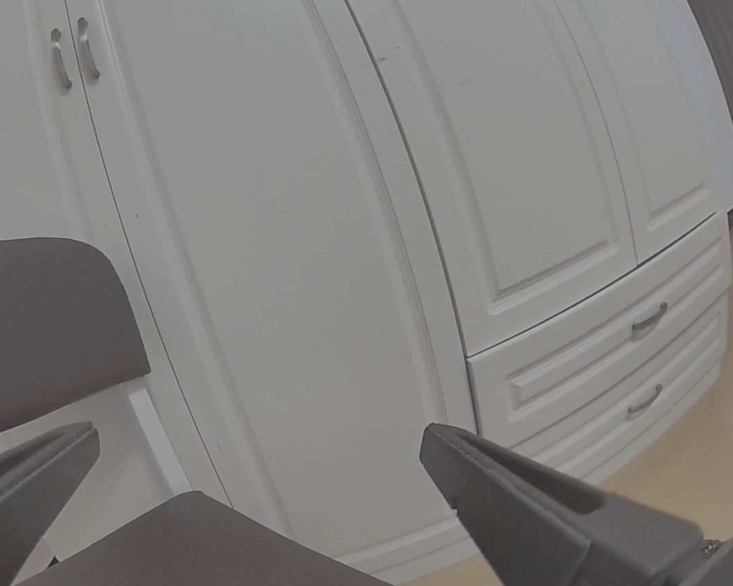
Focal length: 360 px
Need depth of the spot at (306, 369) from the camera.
48.2 cm

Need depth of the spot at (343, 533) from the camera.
54.8 cm

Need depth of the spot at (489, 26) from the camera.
48.3 cm

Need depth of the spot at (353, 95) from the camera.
44.2 cm

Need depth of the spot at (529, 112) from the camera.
51.9 cm

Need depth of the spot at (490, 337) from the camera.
55.0 cm

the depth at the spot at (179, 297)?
42.1 cm

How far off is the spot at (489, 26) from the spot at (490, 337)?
47.3 cm

